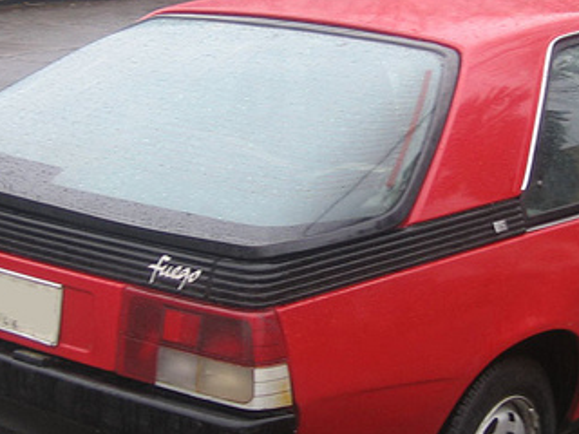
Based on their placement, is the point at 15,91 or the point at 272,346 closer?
the point at 272,346

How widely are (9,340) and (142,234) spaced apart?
477 mm

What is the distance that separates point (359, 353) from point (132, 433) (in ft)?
1.78

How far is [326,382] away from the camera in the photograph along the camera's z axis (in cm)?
300

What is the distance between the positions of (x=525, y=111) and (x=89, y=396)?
4.52 feet

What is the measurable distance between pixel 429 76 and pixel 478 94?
141 mm

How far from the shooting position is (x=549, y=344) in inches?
144

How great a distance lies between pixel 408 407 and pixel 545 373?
2.15ft

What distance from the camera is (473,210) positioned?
10.8ft

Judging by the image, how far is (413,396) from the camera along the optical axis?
317 centimetres

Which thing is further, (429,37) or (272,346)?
(429,37)

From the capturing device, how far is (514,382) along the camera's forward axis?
3.46 metres

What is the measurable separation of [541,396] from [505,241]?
0.50m

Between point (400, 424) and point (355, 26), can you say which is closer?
point (400, 424)

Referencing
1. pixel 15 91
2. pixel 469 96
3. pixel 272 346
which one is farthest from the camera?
pixel 15 91

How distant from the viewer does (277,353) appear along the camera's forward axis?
9.56 ft

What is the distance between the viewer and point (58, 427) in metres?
3.20

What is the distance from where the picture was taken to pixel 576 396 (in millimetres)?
3754

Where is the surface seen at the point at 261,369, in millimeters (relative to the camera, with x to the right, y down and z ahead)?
(-60, 333, 2913)

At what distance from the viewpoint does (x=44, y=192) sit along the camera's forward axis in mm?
3328

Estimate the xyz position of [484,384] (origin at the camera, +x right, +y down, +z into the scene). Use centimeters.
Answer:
(49, 42, 335)

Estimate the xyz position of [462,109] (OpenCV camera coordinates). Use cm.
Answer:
(45, -28, 339)

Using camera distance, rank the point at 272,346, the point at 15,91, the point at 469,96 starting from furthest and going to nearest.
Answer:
the point at 15,91, the point at 469,96, the point at 272,346
